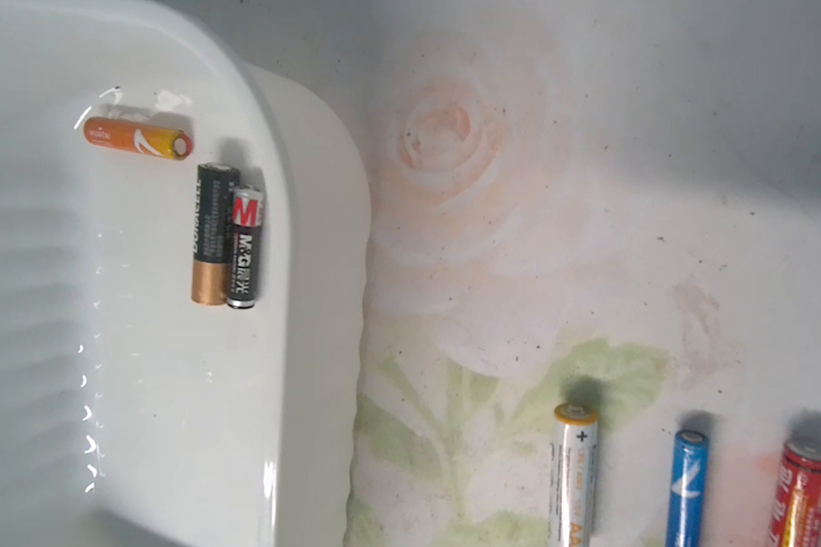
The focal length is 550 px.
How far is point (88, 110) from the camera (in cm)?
21.9
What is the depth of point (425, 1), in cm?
17.8
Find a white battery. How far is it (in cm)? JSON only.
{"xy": [572, 416], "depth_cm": 17.6}
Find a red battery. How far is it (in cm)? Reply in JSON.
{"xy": [805, 474], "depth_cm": 15.6}
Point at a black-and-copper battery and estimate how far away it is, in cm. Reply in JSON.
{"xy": [213, 175], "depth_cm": 19.7}
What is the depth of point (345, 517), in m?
0.216
